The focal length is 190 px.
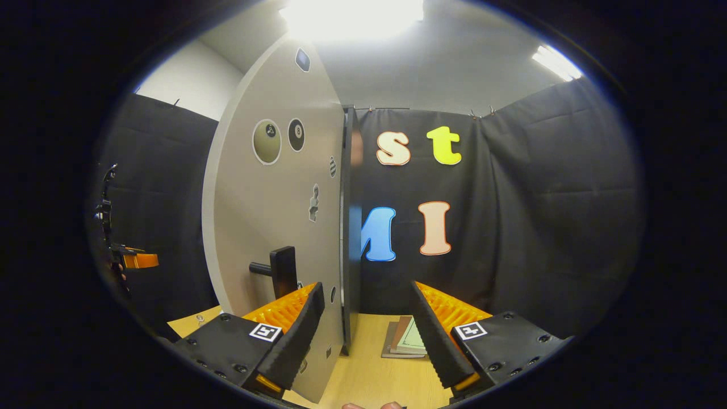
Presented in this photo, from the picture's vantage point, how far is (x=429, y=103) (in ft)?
3.324

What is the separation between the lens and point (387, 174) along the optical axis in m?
0.929

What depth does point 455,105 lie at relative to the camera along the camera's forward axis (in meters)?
0.980

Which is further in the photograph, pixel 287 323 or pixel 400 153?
pixel 400 153

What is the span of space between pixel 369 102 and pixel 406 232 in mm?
971

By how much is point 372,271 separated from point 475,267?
1.757 feet

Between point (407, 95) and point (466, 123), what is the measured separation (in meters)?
0.467

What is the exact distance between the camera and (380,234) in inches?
34.87

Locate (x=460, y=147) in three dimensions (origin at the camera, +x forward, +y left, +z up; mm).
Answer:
(921, -570, 414)

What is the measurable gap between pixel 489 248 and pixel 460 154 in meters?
0.617

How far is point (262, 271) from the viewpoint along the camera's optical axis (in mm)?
125

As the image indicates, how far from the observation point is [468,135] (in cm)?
92.2

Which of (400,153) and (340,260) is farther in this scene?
(400,153)

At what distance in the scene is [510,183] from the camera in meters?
0.675

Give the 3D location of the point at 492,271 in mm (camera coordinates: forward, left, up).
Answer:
(672, -619, -342)

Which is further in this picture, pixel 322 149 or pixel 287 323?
pixel 322 149

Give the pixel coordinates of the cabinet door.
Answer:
[272, 227]

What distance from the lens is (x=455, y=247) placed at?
0.848m
